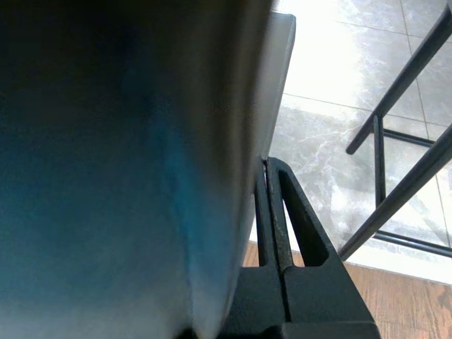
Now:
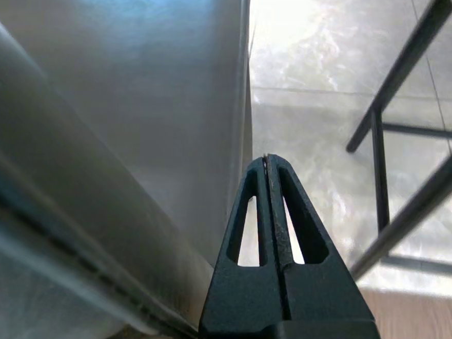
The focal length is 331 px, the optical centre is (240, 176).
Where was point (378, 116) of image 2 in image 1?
[380, 120]
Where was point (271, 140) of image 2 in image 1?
[281, 135]
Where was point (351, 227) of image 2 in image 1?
[346, 214]
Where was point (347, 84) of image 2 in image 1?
[350, 100]
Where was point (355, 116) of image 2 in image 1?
[355, 125]
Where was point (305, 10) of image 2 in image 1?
[316, 33]
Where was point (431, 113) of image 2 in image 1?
[419, 132]
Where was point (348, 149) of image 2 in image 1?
[347, 151]
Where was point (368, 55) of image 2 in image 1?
[369, 78]
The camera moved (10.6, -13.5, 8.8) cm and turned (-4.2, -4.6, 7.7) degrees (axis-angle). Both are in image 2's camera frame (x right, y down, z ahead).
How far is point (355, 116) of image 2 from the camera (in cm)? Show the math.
Same point in image 1: (355, 125)
Lens distortion: small
Without the rotation = (355, 125) rotated by (4.2, 4.6, -7.7) degrees = (378, 80)
Disparity in y = 80 − 116 = -36 px
Pixels from centre = 80 − 176 = -96 px
Depth = (focal length × move down − pixels from centre × move ahead) / disparity = (331 × (-13.5) − (-96) × 8.8) / (-36) = (-4468.5 − (-844.8)) / (-36) = -3623.7 / (-36) = 100.7 cm
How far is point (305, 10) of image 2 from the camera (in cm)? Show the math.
Same point in image 1: (316, 33)
Lens distortion: small
Without the rotation = (316, 33) rotated by (4.2, 4.6, -7.7) degrees = (325, -11)
Disparity in y = -11 − 10 = -21 px
Pixels from centre = -11 − 176 = -187 px
Depth = (focal length × move down − pixels from centre × move ahead) / disparity = (331 × (-13.5) − (-187) × 8.8) / (-21) = (-4468.5 − (-1645.6)) / (-21) = -2822.9 / (-21) = 134.4 cm
